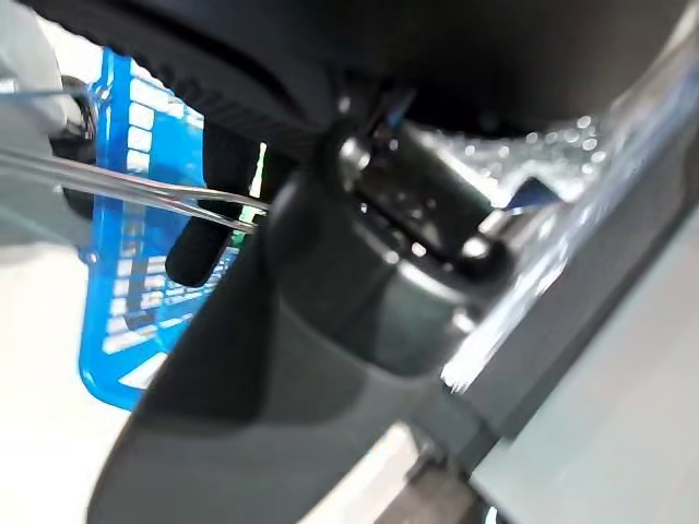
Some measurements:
[INFO] spatial distance the surface at (533,390) to the surface at (67,328): 77.0 cm
[INFO] the surface at (590,381) camera distance: 65.3 cm
[INFO] Euclidean the surface at (82,48)–the surface at (395,451): 87.3 cm
[INFO] farthest of the surface at (395,451) and the surface at (12,281): the surface at (395,451)
